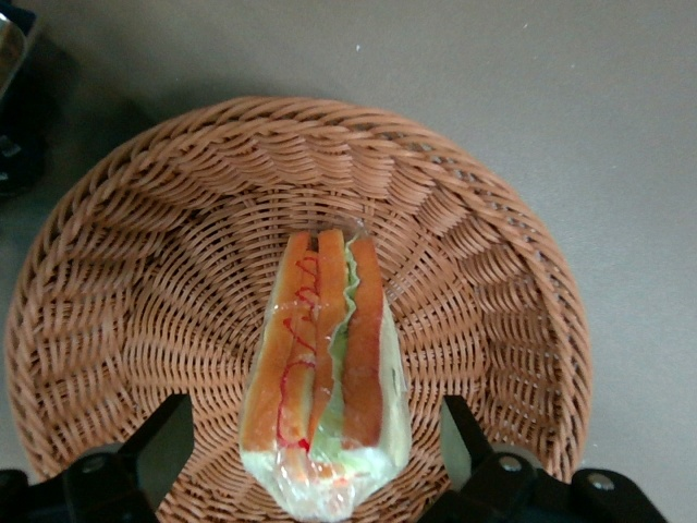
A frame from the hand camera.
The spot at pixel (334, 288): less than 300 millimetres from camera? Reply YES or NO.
YES.

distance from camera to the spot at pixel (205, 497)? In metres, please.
0.268 metres.

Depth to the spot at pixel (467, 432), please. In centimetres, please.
12.1 centimetres.

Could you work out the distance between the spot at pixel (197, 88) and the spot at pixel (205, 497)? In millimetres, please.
247 millimetres.

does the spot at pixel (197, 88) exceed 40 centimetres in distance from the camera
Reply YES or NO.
NO.

